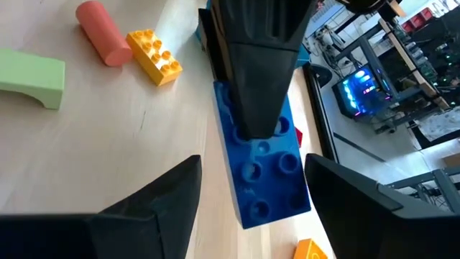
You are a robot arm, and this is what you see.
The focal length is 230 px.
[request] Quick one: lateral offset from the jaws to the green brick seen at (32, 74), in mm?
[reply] Estimate: 153 millimeters to the left.
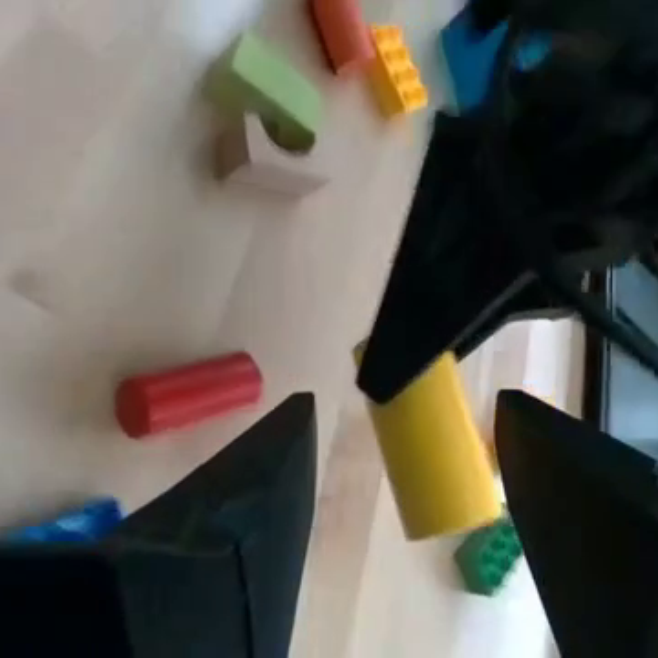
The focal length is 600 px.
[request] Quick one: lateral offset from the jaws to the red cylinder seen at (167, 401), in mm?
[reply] Estimate: 87 millimeters to the left.
